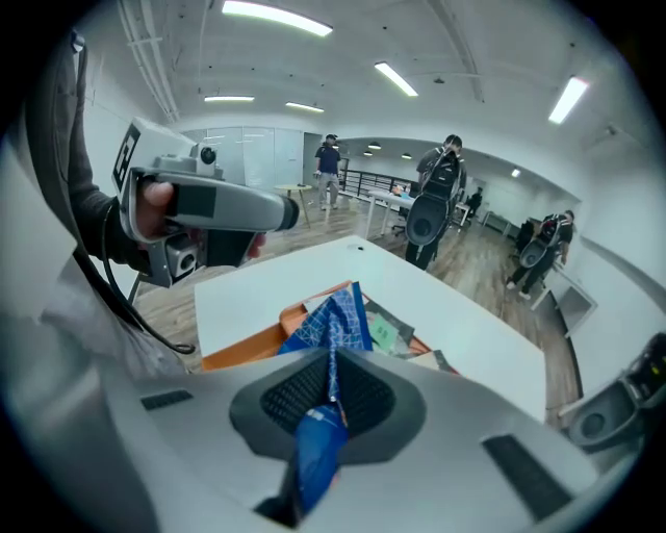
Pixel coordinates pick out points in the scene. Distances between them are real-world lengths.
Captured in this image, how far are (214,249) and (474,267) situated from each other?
3.254 m

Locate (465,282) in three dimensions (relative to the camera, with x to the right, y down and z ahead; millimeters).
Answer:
(1812, 170, 1813)

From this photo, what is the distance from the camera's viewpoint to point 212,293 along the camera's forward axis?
1.050 ft

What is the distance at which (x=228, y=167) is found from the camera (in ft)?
11.485

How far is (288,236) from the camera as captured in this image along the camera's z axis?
2334mm

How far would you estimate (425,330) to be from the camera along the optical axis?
0.293 metres

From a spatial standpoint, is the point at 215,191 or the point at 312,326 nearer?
the point at 215,191

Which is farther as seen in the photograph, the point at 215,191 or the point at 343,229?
the point at 343,229

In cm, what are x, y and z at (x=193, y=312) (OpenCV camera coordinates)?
(-121.2, 36.2, 104.6)

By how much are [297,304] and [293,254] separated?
0.298 metres

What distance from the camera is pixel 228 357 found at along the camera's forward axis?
0.177 metres

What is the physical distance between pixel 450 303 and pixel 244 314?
0.500 meters

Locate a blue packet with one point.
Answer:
(335, 322)

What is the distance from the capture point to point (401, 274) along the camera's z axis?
453 millimetres

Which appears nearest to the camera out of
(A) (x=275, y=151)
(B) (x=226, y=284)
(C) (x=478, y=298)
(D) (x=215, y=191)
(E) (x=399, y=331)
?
(D) (x=215, y=191)

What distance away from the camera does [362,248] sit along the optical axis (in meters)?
0.568

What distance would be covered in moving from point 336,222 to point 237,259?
303.4 cm

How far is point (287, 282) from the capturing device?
381 mm
